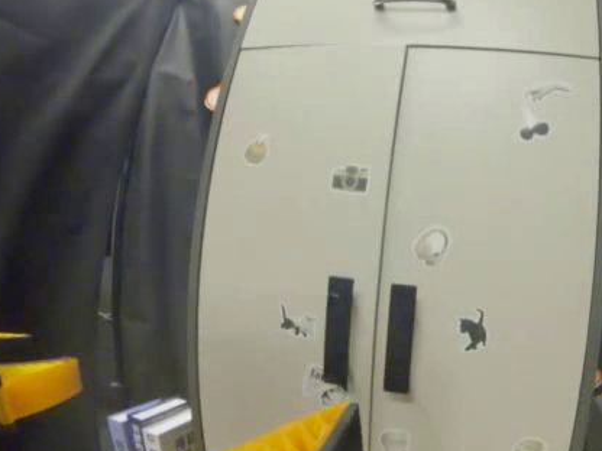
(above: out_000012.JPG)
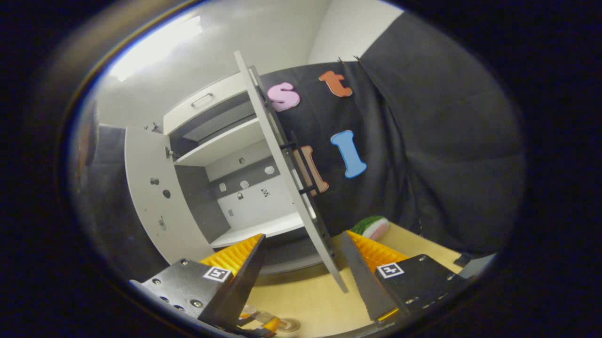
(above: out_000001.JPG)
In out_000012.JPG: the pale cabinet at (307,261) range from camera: 58 cm
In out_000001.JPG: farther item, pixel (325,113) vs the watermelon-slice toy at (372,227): pixel (325,113)
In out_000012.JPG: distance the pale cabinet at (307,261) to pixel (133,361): 61 cm
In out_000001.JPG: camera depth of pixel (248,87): 24 cm
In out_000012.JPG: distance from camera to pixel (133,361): 94 cm
